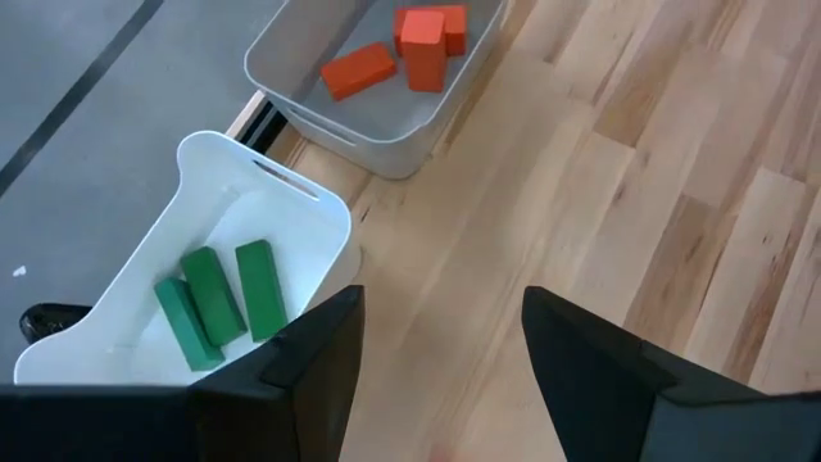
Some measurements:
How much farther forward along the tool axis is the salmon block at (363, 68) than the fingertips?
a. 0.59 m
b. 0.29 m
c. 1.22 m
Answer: b
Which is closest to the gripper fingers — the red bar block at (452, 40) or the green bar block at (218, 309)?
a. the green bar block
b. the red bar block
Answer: a
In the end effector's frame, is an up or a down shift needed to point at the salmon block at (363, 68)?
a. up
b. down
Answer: a
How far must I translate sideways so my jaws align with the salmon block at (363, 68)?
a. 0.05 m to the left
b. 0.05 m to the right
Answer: a
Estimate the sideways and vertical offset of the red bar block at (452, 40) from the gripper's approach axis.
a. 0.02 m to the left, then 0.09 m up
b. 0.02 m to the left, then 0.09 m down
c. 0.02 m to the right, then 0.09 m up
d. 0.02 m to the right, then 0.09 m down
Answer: c
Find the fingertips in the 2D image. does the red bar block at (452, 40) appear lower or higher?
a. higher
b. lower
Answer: a
